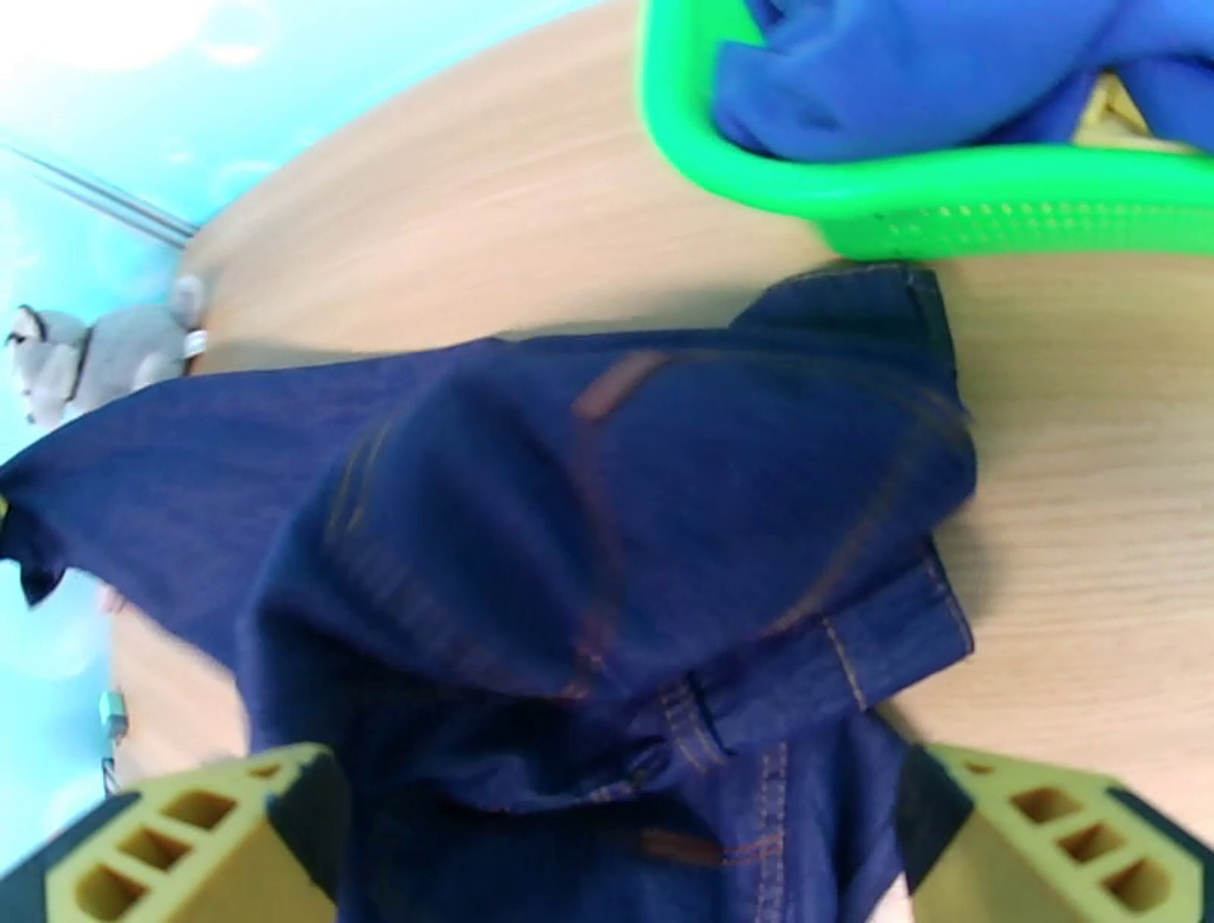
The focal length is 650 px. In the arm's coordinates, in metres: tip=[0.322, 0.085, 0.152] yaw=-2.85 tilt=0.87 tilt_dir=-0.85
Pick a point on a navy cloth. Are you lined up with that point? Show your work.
Navy cloth: pixel (849, 78)
Spot straight below the gripper: (798, 720)
Offset right in the image ≈ 0.051 m
Offset up in the image ≈ 0.154 m
Image right, in the arm's axes = (cos(yaw), sin(yaw)) = (cos(-2.85), sin(-2.85)) = (-0.958, -0.287)
Image up, in the arm's axes = (-sin(yaw), cos(yaw)) = (0.287, -0.958)
Move = offset right × image right + offset up × image up = 0.051 × (-0.958, -0.287) + 0.154 × (0.287, -0.958) = (-0.005, -0.162) m
Goal = tip + move = (0.322, 0.085) + (-0.005, -0.162) = (0.317, -0.077) m
Length of the move = √((-0.005)² + (-0.162)²) = 0.162 m
Lined up (within 0.02 m)? 0.162 ≥ 0.02, so no
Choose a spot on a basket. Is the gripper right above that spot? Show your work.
Basket: pixel (1026, 196)
Spot straight below the gripper: (798, 720)
Offset right in the image ≈ 0.091 m
Offset up in the image ≈ 0.125 m
Image right, in the arm's axes = (cos(yaw), sin(yaw)) = (cos(-2.85), sin(-2.85)) = (-0.958, -0.287)
Image up, in the arm's axes = (-sin(yaw), cos(yaw)) = (0.287, -0.958)
Move = offset right × image right + offset up × image up = 0.091 × (-0.958, -0.287) + 0.125 × (0.287, -0.958) = (-0.051, -0.146) m
Goal = tip + move = (0.322, 0.085) + (-0.051, -0.146) = (0.271, -0.061) m
Length of the move = √((-0.051)² + (-0.146)²) = 0.155 m
Lined up (within 0.02 m)? 0.155 ≥ 0.02, so no
